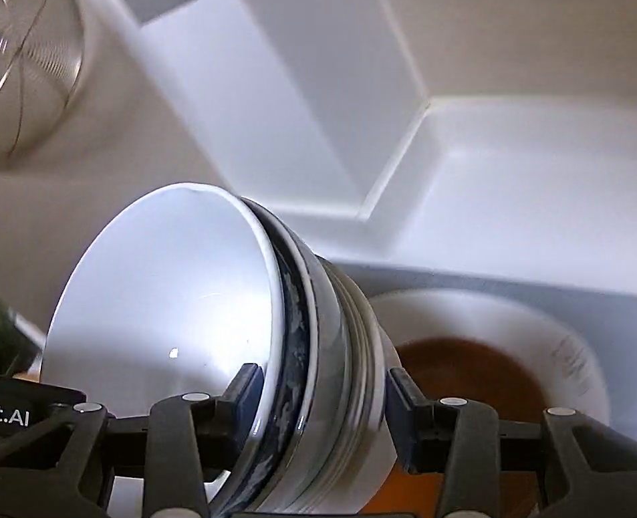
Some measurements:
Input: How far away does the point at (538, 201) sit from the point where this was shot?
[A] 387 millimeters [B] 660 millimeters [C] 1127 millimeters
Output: A
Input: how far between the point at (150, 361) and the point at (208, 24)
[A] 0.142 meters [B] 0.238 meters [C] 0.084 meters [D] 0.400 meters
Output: B
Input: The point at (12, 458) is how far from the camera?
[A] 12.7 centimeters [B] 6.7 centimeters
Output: B
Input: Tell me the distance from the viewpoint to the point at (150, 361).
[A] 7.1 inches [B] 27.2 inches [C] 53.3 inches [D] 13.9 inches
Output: A
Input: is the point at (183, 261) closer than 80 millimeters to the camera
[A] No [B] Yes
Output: A
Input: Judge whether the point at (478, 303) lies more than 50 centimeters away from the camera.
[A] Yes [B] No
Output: B
